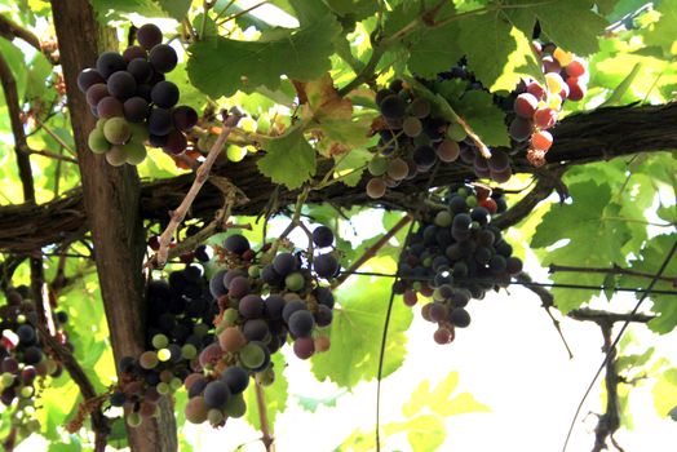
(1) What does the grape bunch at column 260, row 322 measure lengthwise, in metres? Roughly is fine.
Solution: About 0.15 m, I think.
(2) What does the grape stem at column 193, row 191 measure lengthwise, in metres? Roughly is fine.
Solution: About 0.12 m, I think.
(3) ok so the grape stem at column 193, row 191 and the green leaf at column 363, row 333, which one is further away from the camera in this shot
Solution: The green leaf lies farther out.
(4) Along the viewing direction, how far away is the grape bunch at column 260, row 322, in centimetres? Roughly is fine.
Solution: Maybe 80 cm.
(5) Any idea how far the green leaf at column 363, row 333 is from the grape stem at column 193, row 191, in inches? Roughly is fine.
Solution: About 13 in, straight-line.
